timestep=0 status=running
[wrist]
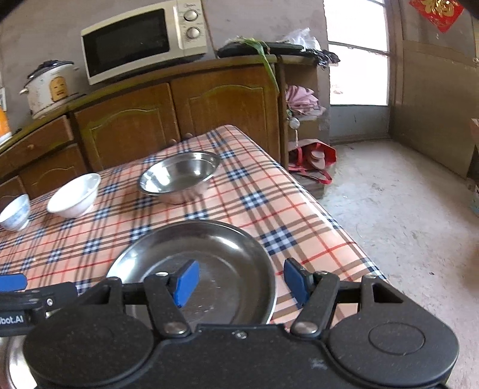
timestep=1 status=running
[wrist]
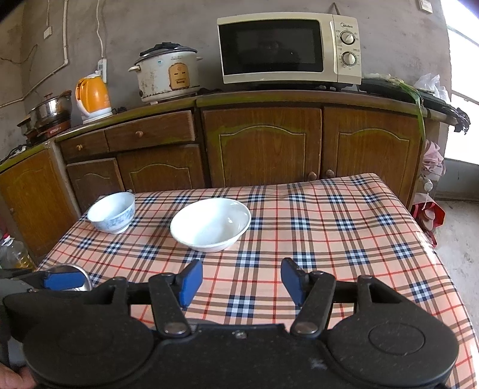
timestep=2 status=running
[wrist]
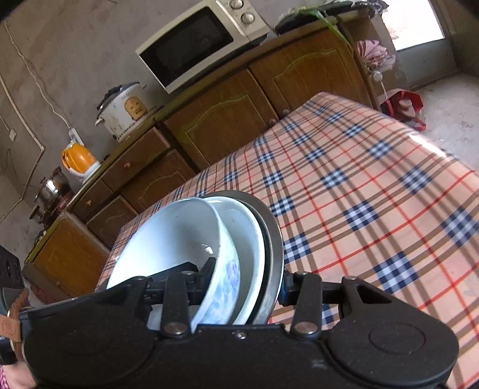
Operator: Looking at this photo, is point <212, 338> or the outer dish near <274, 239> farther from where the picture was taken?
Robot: outer dish near <274, 239>
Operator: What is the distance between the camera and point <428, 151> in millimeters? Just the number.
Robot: 241
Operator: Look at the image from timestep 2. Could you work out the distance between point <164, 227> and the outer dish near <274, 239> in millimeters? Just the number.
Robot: 101
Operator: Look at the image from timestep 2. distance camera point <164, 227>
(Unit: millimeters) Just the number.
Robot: 175
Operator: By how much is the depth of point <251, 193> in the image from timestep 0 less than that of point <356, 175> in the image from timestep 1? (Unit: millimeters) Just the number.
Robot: 270
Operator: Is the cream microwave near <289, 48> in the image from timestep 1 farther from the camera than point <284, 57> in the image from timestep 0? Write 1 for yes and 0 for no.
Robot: 0
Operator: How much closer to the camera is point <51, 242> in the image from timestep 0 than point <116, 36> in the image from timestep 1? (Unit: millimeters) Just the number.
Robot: 543
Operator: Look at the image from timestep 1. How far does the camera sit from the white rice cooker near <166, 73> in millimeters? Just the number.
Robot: 719
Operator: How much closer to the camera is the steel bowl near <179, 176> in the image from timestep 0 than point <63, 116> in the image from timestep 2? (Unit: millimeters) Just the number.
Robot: 645
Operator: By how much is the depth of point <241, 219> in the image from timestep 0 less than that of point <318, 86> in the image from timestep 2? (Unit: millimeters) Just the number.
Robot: 318
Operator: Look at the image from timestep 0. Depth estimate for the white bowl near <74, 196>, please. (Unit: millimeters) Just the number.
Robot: 443
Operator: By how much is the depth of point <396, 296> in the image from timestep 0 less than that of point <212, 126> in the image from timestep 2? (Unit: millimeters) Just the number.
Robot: 702
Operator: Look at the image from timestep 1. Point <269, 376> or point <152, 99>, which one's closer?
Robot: point <269, 376>
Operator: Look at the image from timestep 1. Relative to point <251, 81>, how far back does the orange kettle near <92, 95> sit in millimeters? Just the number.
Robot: 125
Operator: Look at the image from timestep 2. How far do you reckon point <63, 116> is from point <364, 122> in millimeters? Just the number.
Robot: 1745
